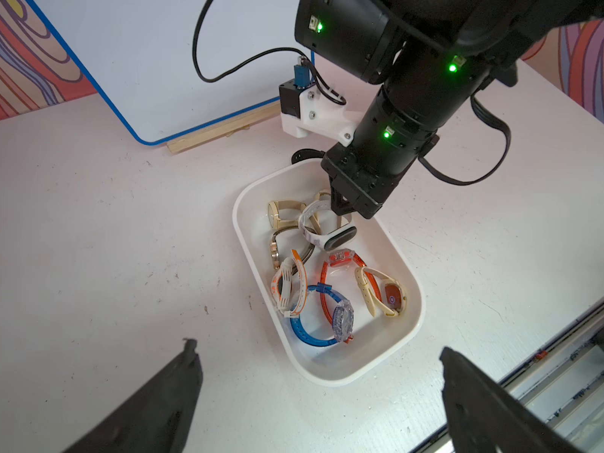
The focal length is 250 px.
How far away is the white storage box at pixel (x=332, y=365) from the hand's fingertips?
approx. 22.6 cm
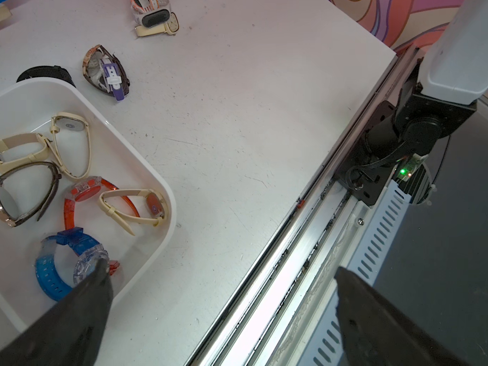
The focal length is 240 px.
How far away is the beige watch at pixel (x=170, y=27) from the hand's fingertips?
approx. 40.8 cm
